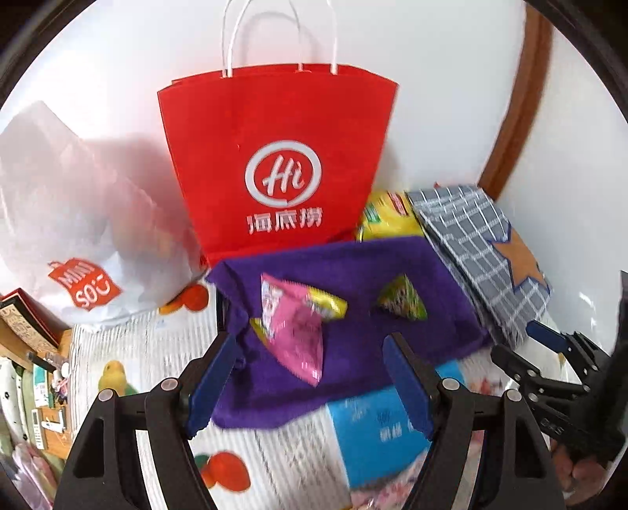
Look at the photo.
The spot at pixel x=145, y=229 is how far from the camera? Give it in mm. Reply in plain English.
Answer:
The distance from the camera to the spot at pixel x=145, y=229 is 231 mm.
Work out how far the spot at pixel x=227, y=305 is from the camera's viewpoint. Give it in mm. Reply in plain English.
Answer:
The picture puts the spot at pixel x=227, y=305 at a depth of 292 mm.
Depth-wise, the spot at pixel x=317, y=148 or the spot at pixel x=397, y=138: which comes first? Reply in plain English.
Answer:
Between the spot at pixel x=317, y=148 and the spot at pixel x=397, y=138, the one that comes first in depth is the spot at pixel x=317, y=148.
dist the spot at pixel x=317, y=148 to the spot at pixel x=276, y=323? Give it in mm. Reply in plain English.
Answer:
A string stretched from the spot at pixel x=317, y=148 to the spot at pixel x=276, y=323 would measure 188 mm.
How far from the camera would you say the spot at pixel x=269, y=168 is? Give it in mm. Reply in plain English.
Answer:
Looking through the camera, the spot at pixel x=269, y=168 is about 235 mm away.
